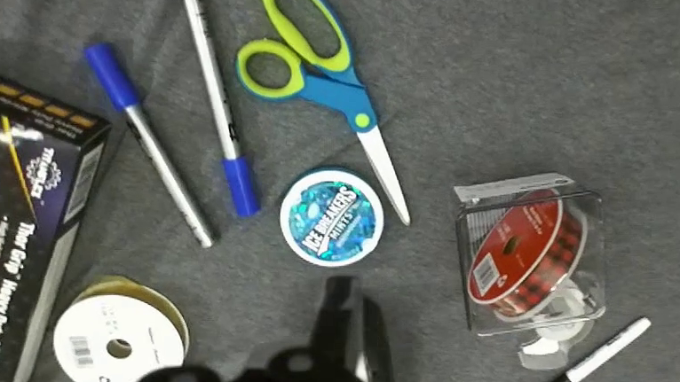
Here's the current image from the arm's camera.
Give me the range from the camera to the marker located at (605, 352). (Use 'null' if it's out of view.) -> approximately 21.4 inches
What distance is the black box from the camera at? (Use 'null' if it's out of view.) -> approximately 17.9 inches
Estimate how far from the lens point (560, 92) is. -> approximately 18.9 inches
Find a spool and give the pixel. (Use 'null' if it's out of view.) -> (520, 253)
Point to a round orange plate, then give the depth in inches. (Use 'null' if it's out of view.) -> null
